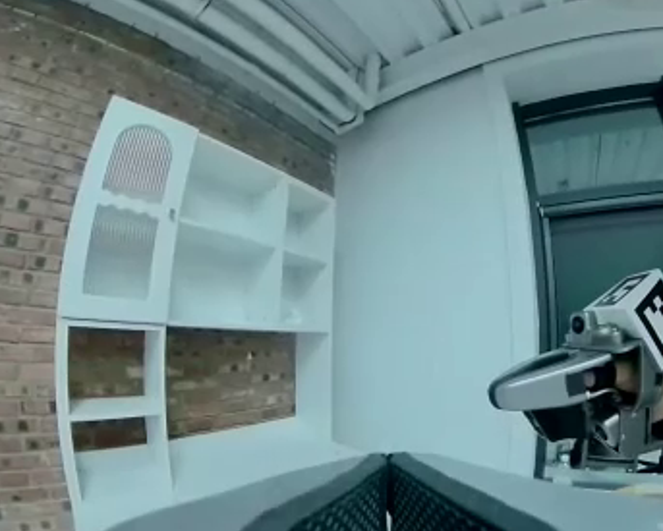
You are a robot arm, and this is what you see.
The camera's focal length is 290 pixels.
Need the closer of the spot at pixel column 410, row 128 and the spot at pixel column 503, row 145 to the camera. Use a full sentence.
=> Of the spot at pixel column 410, row 128 and the spot at pixel column 503, row 145, the camera is closer to the spot at pixel column 503, row 145.
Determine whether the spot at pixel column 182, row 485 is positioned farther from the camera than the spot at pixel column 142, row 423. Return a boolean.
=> False
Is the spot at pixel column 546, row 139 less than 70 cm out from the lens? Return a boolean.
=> False
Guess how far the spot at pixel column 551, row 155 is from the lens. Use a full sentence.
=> The estimated depth of the spot at pixel column 551, row 155 from the camera is 137 cm.
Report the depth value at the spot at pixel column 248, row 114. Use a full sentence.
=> The scene depth at the spot at pixel column 248, row 114 is 158 cm.
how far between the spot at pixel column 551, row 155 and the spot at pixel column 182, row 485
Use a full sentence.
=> A straight line from the spot at pixel column 551, row 155 to the spot at pixel column 182, row 485 would be 227 cm long.
